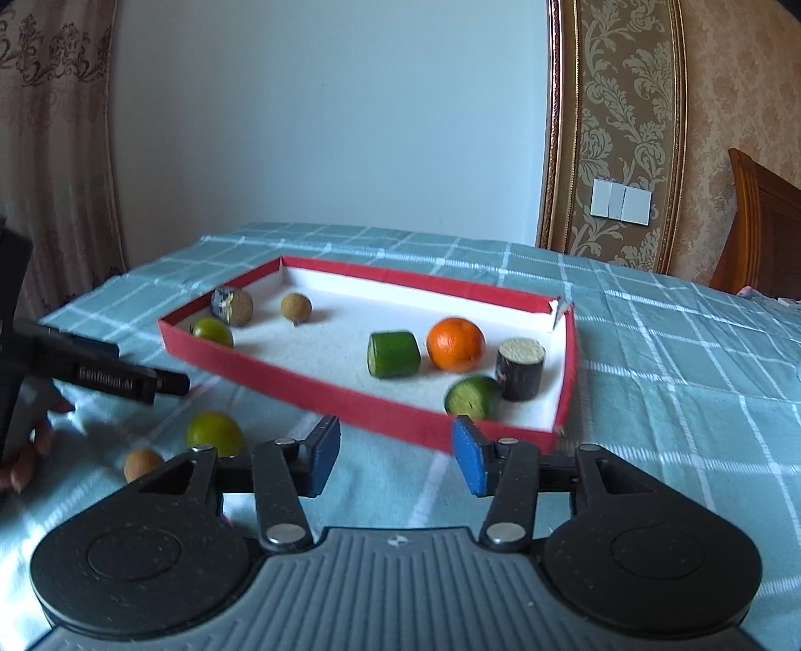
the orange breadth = 43 millimeters
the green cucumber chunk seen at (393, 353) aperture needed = 37 millimeters
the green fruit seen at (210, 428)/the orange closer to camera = the green fruit
